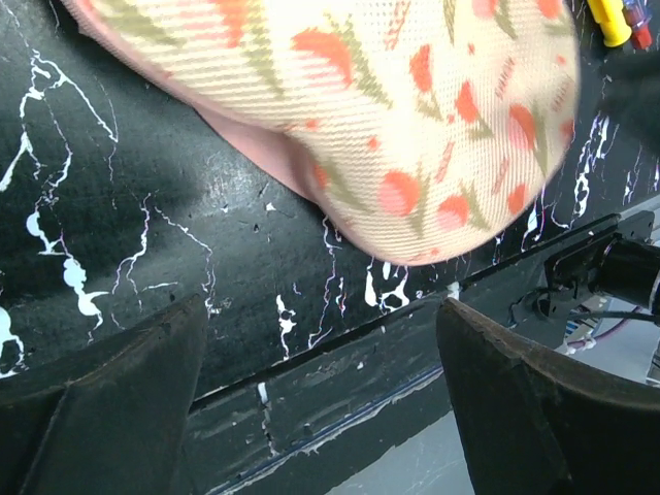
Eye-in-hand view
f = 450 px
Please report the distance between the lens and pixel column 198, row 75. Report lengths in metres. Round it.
0.15 metres
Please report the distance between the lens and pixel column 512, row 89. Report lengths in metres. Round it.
0.26 metres
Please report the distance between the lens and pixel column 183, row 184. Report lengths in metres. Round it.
0.21 metres
